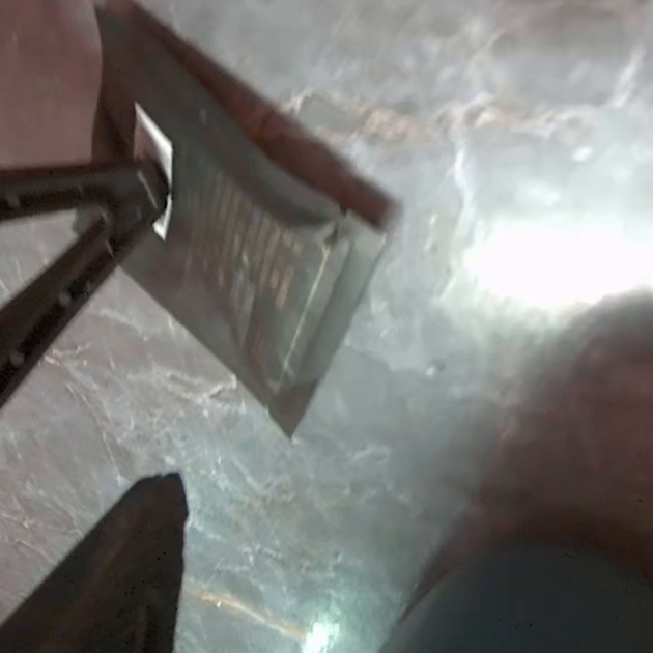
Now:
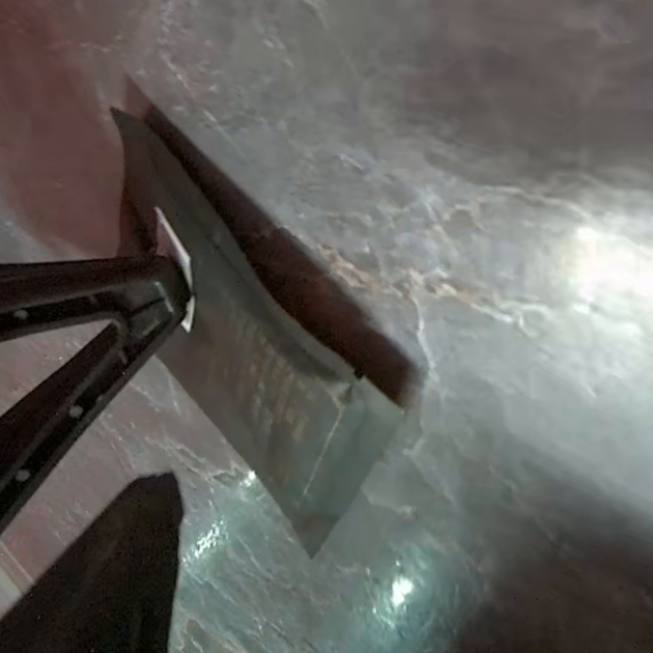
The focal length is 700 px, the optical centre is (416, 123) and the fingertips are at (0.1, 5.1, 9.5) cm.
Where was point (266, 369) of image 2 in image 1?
[251, 237]
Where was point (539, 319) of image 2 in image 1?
[578, 123]
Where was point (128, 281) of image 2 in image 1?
[113, 171]
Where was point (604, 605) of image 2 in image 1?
[630, 401]
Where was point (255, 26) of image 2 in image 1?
out of view
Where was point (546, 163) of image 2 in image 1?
out of view
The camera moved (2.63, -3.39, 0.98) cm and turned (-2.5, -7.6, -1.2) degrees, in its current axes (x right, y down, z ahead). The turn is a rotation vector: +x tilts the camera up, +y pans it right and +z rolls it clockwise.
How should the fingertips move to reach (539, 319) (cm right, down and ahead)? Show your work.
Match in image 1: (578, 123)
Lens distortion: small
Without the rotation = (578, 123) rotated by (2.5, 7.6, 1.2) degrees = (680, 96)
Disparity in y = 96 - 319 = -223 px
Pixels from centre = 96 - 123 = -27 px
Depth = (focal length * move down - pixels from centre * move ahead) / disparity = (700 * (-3.39) - (-27) * 0.98) / (-223) = (-2373 - (-26.46)) / (-223) = -2346.54 / (-223) = 10.5 cm
Right of the camera = (x - centre x) * depth / focal length = (539 - 416) * 10.5 / 700 = 1.8 cm
Down from the camera = (y - centre y) * depth / focal length = (319 - 123) * 10.5 / 700 = 2.9 cm
Offset = (right, down, depth) - fingertips = (1.8, 2.9, 10.5) - (0.1, 5.1, 9.5) = (1.7, -2.2, 1.0) cm
If I closed now, would that point be between the fingertips? no
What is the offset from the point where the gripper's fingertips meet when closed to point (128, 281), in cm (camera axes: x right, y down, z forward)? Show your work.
Match in image 1: (113, 171)
Lens distortion: small
Without the rotation = (113, 171) rotated by (2.5, 7.6, 1.2) degrees = (218, 134)
Disparity in y = 134 - 281 = -147 px
Pixels from centre = 134 - 123 = 11 px
Depth = (focal length * move down - pixels from centre * move ahead) / disparity = (700 * (-3.39) - 11 * 0.98) / (-147) = (-2373 - 10.78) / (-147) = -2383.78 / (-147) = 16.2 cm
Right of the camera: about -6.7 cm
Down from the camera: about 3.4 cm
Offset = (right, down, depth) - fingertips = (-6.7, 3.4, 16.2) - (0.1, 5.1, 9.5) = (-6.8, -1.7, 6.7) cm
If I closed now, would that point be between the fingertips? no
